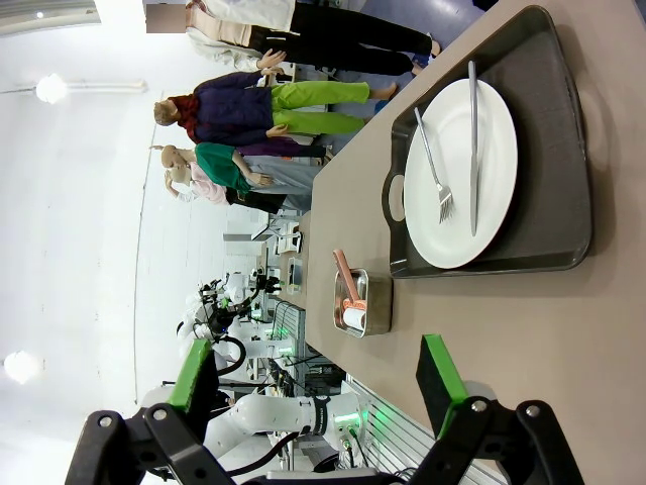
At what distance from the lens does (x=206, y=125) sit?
2209 mm

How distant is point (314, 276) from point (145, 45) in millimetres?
4132

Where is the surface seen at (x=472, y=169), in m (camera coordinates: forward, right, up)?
(0.426, 0.187, 0.100)

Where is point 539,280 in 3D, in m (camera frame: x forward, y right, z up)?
(0.338, 0.227, -0.033)

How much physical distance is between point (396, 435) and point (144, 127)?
14.788ft

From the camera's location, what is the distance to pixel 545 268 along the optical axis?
0.31 metres

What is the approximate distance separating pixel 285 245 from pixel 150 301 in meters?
2.19

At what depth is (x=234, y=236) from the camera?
4.00 m

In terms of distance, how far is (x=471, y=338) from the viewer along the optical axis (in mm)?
435

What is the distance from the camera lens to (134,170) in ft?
13.12

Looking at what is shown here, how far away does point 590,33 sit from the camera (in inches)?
10.03

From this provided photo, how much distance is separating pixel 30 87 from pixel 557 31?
221.03 inches

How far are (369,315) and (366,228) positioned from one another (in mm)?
240

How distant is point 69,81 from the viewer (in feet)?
11.89

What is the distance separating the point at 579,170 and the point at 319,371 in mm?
2148

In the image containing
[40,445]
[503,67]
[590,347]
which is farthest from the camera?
[40,445]

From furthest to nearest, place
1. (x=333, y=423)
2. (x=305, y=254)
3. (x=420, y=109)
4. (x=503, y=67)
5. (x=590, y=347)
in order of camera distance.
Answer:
(x=305, y=254) → (x=333, y=423) → (x=420, y=109) → (x=503, y=67) → (x=590, y=347)

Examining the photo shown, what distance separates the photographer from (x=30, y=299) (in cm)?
344.2

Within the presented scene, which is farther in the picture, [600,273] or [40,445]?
[40,445]

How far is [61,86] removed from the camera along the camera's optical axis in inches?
140.50

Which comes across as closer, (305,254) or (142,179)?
(305,254)

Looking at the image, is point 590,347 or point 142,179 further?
point 142,179

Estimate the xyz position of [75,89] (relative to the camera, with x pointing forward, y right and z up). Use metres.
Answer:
(3.711, -3.297, 2.112)
